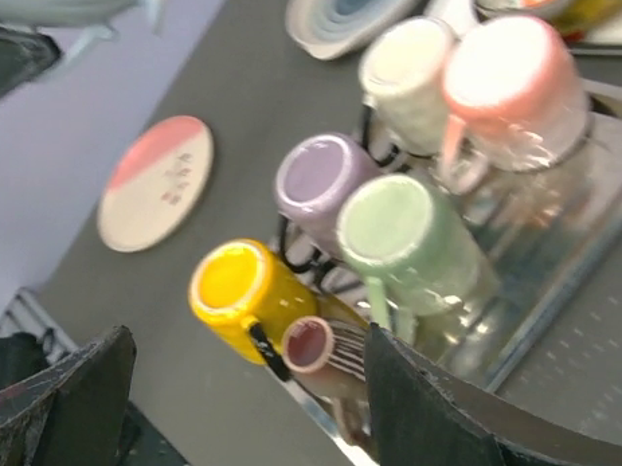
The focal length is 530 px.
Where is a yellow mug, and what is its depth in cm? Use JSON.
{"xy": [245, 294], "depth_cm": 42.3}
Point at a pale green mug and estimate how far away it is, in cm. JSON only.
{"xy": [406, 242], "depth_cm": 35.8}
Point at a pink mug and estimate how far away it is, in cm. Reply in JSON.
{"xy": [517, 100], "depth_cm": 35.2}
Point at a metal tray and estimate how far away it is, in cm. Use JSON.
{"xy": [544, 227], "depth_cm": 39.6}
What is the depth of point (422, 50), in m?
0.425
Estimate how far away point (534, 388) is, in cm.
35.7
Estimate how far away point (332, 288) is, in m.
0.489
